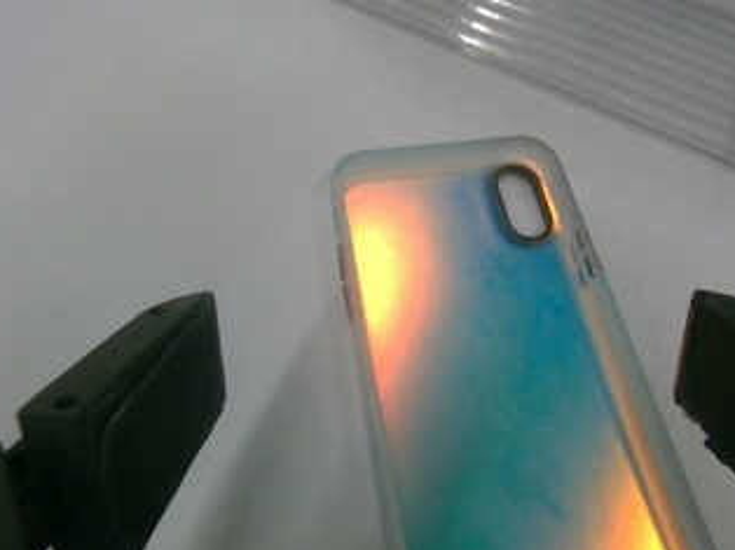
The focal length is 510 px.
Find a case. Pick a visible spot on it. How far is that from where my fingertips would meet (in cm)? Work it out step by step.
Where the fingertips would meet: pixel (439, 314), depth ~ 11.4 cm
Case: pixel (497, 352), depth ~ 14.5 cm
Ahead = object depth - fingertip depth = 14.5 - 11.4 = 3.1 cm
Right of the fingertips ~ 1.9 cm
Down from the fingertips ~ 1.3 cm
Straight-line distance = sqrt(ahead**2 + right**2 + down**2) = sqrt(3.1**2 + 1.9**2 + 1.3**2) = 3.9 cm
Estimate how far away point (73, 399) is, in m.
0.061
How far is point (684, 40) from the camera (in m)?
0.220
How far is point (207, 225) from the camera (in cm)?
15.5
